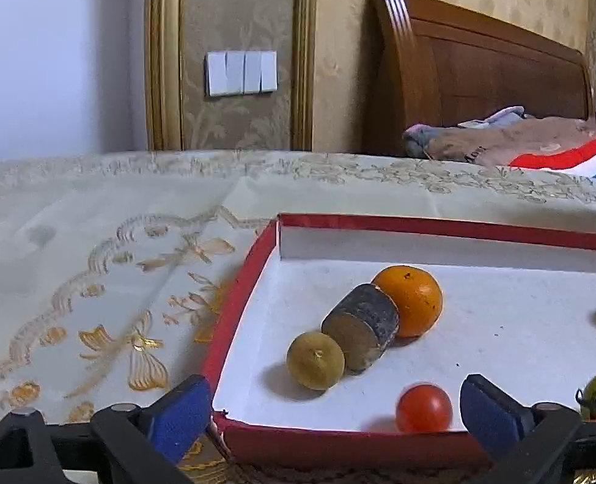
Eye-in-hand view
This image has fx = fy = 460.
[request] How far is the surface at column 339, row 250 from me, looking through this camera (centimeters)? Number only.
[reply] 32.8
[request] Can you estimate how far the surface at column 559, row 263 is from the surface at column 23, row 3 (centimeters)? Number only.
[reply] 93.9
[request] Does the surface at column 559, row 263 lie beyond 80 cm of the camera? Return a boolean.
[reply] false
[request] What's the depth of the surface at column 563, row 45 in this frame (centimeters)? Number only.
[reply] 190.6
